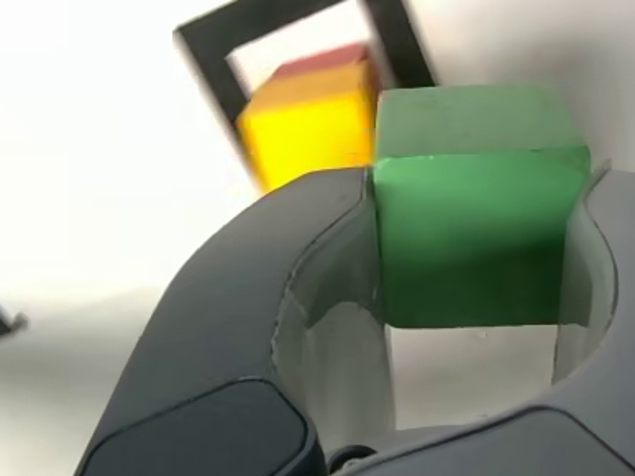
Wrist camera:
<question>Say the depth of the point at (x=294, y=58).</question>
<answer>That's 0.280 m.</answer>
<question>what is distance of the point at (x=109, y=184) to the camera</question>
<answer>0.322 m, roughly.</answer>
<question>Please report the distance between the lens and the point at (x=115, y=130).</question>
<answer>0.307 m, roughly.</answer>
